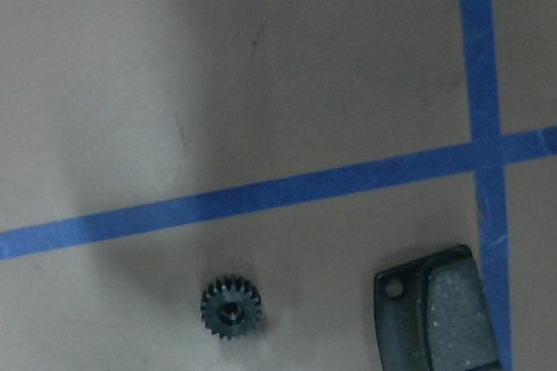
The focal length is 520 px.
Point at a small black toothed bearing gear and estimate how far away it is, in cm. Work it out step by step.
Position in the image: (232, 311)
Endpoints: (226, 275), (235, 336)
Size in the image = sqrt((235 - 226)^2 + (336 - 275)^2) = 62 px
Real size: about 2.2 cm
Depth = focal length * real size / size in the image = 520 * 2.2 / 62 = 18.5 cm
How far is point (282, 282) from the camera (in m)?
0.186
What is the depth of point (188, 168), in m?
0.174
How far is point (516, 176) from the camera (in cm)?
17.6
